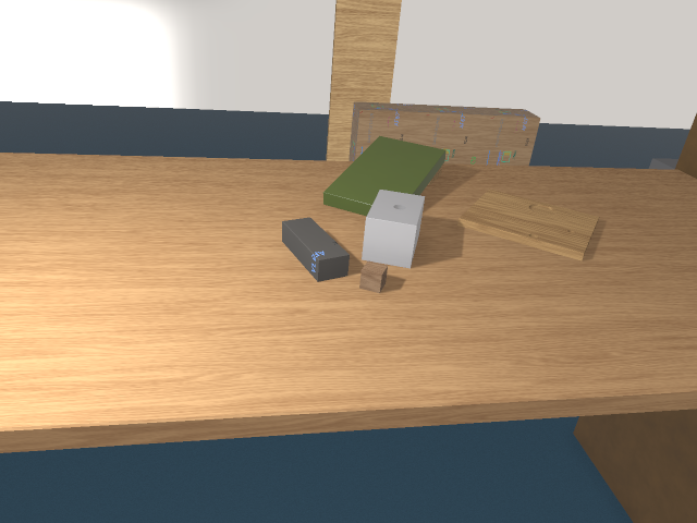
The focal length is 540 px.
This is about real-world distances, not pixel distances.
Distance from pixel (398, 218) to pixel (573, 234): 13 in
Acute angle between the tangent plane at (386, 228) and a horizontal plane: 90°
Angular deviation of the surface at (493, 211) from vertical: 90°
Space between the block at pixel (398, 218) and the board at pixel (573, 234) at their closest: 3 in
